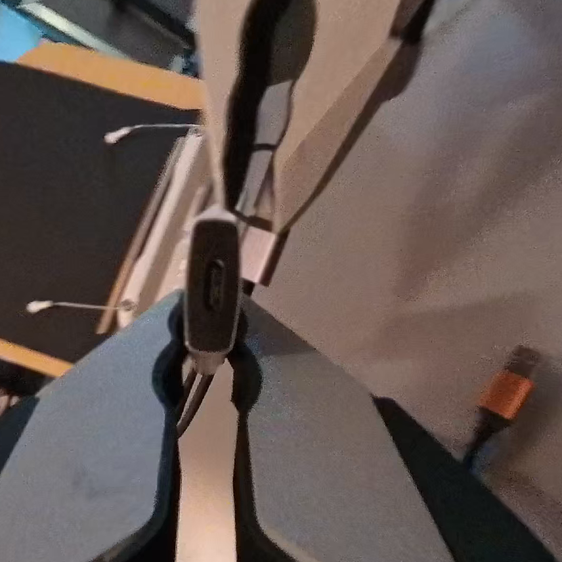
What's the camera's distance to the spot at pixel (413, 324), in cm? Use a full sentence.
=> The spot at pixel (413, 324) has a depth from the camera of 30.3 centimetres.
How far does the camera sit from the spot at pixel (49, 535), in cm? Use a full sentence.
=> Along the camera's viewing axis, the spot at pixel (49, 535) is 6.3 centimetres out.
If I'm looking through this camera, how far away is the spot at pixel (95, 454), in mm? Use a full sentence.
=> The z-distance from the camera to the spot at pixel (95, 454) is 77 millimetres.
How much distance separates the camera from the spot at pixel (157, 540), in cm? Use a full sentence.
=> Measured from the camera, the spot at pixel (157, 540) is 6.6 centimetres away.
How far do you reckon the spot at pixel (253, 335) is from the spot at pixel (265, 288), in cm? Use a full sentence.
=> Going straight from the spot at pixel (253, 335) to the spot at pixel (265, 288) covers 35.3 centimetres.
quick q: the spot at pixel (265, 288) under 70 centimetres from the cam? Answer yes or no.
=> Yes
